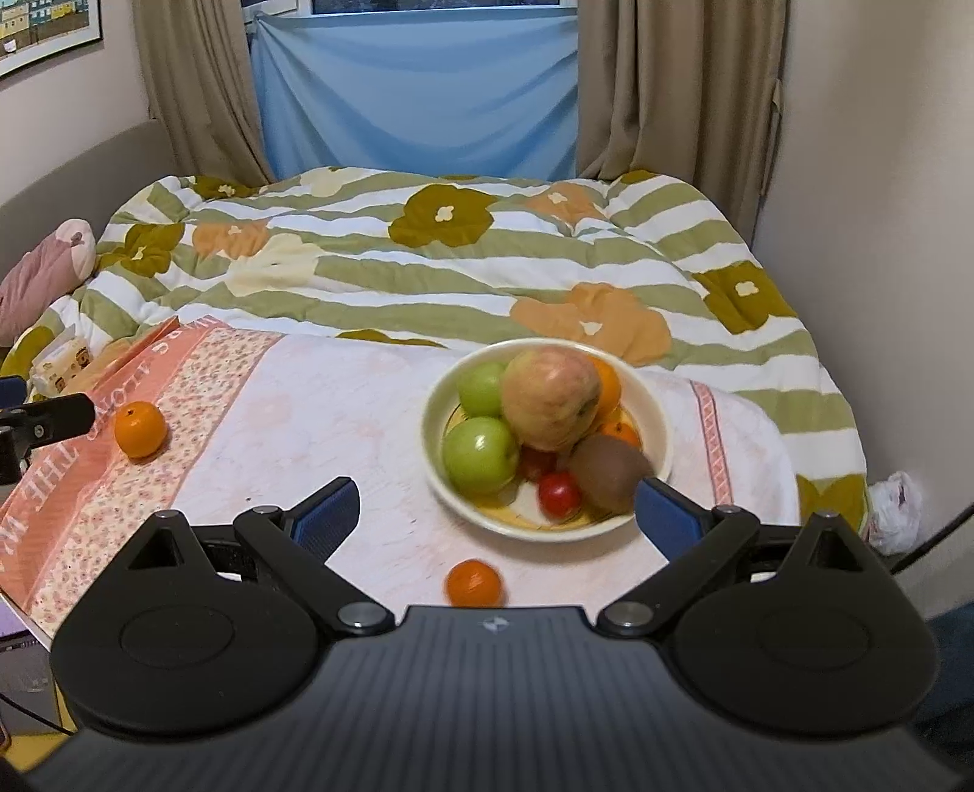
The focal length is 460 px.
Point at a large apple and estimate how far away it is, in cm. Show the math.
Position in the image: (481, 452)
Edges: (480, 417), (480, 494)
Span in the image = 494 - 417 = 77 px
Real span ≈ 5.4 cm
Depth = focal length * real span / span in the image = 460 * 5.4 / 77 = 32.3 cm
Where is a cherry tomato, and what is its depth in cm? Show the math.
Position in the image: (559, 496)
Edges: (560, 471), (560, 521)
Span in the image = 521 - 471 = 50 px
Real span ≈ 3.5 cm
Depth = focal length * real span / span in the image = 460 * 3.5 / 50 = 32.2 cm
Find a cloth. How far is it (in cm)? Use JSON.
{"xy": [677, 81], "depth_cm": 97.2}
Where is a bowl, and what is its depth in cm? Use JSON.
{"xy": [640, 405], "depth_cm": 37.3}
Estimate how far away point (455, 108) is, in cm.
133.0
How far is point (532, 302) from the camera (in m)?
0.82
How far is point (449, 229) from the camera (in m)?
0.96
